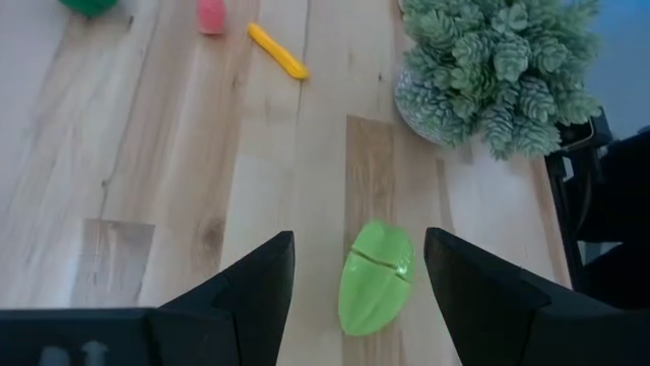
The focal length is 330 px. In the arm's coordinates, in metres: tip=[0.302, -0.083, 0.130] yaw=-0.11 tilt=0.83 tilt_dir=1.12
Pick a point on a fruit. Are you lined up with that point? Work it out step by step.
Fruit: pixel (376, 277)
Where the gripper would land if lowered straight down: (276, 289)
Offset right in the image ≈ 0.057 m
Offset up in the image ≈ 0.005 m
Image right, in the arm's axes = (cos(yaw), sin(yaw)) = (cos(-0.11), sin(-0.11)) = (0.994, -0.110)
Image up, in the arm's axes = (-sin(yaw), cos(yaw)) = (0.110, 0.994)
Move = offset right * image right + offset up * image up = 0.057 * (0.994, -0.110) + 0.005 * (0.110, 0.994) = (0.057, -0.001) m
Target = tip + move = (0.302, -0.083) + (0.057, -0.001) = (0.359, -0.084) m
Distance to move = sqrt(0.057^2 + (-0.001)^2) = 0.057 m
Lined up (within 0.02 m)? 0.057 >= 0.02, so no
